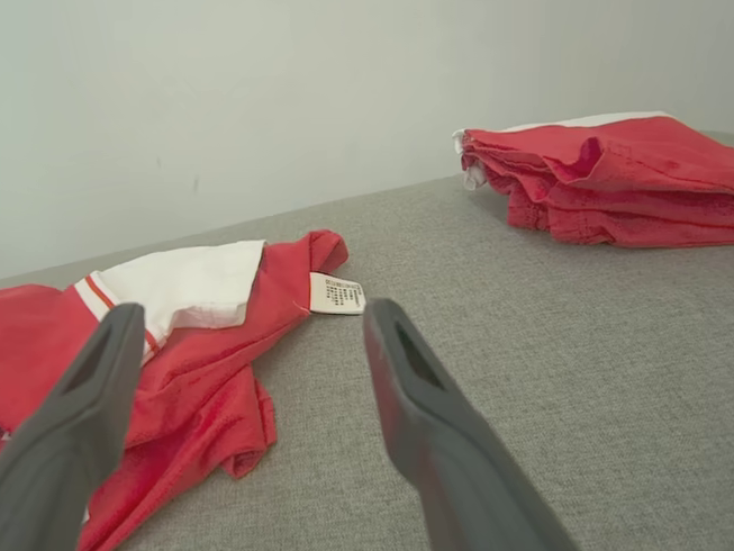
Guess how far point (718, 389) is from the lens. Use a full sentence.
From where the picture was taken, point (718, 389) is about 9 inches away.
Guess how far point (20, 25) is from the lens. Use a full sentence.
From where the picture was taken, point (20, 25) is about 20 inches away.
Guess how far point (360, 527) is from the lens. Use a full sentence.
From where the picture was taken, point (360, 527) is about 8 inches away.
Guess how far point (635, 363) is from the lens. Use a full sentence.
From where the picture was taken, point (635, 363) is about 10 inches away.
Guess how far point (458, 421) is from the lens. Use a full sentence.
From where the picture was taken, point (458, 421) is about 3 inches away.
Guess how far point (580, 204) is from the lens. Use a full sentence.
From where the picture was taken, point (580, 204) is about 12 inches away.
